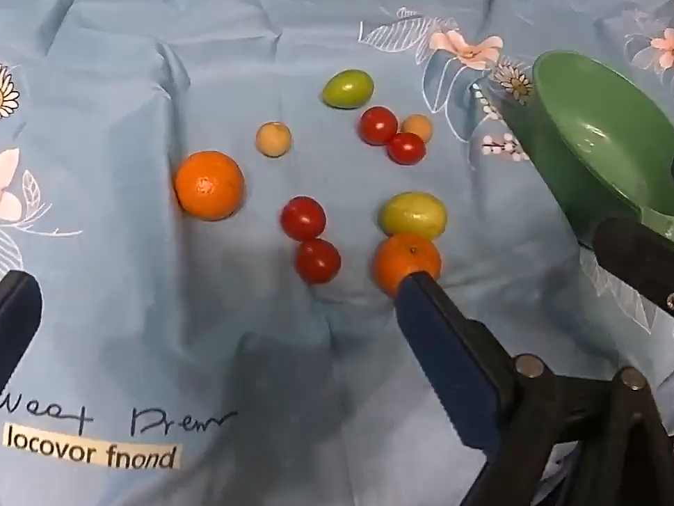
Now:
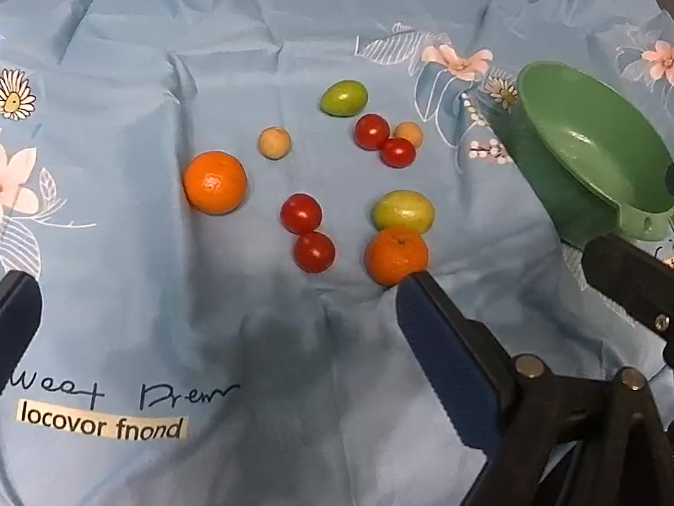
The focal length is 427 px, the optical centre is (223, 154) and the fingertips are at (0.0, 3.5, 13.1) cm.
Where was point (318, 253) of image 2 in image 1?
[322, 263]
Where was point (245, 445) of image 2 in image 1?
[243, 471]
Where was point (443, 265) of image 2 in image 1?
[456, 274]
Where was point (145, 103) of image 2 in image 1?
[134, 98]
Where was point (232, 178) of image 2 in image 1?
[228, 180]
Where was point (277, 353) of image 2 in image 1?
[278, 375]
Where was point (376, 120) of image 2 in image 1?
[383, 113]
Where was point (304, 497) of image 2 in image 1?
out of view
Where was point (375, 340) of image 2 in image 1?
[383, 357]
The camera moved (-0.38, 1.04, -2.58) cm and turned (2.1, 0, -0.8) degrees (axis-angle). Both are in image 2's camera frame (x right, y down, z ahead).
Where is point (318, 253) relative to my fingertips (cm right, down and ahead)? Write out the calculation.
Same point in image 1: (322, 263)
Lens distortion: small
Corrected for the turn = (322, 263) rotated by (-2.1, 0, 0.8) degrees = (321, 281)
Parallax in y = 281 − 253 = 28 px
Pixels from centre = 281 − 154 = 127 px
Depth = (focal length × move down − pixels from centre × move ahead) ÷ parallax = (427 × 1.04 − 127 × (-2.58)) ÷ 28 = (444.08 − (-327.66)) ÷ 28 = 771.74 ÷ 28 = 27.6 cm
Right of the camera ≈ 6.3 cm
Down from the camera ≈ 6.7 cm
Offset = (right, down, depth) − fingertips = (6.3, 6.7, 27.6) − (0.0, 3.5, 13.1) = (6.3, 3.2, 14.5) cm
Between the fingers? no
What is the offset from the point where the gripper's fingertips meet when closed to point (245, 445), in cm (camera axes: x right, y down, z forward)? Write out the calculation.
Same point in image 1: (243, 471)
Lens distortion: too large to triangulate
Depth ≈ 18.7 cm
Right of the camera ≈ 1.1 cm
Down from the camera ≈ 15.4 cm
Offset = (right, down, depth) − fingertips = (1.1, 15.4, 18.7) − (0.0, 3.5, 13.1) = (1.1, 11.9, 5.6) cm
Between the fingers? no
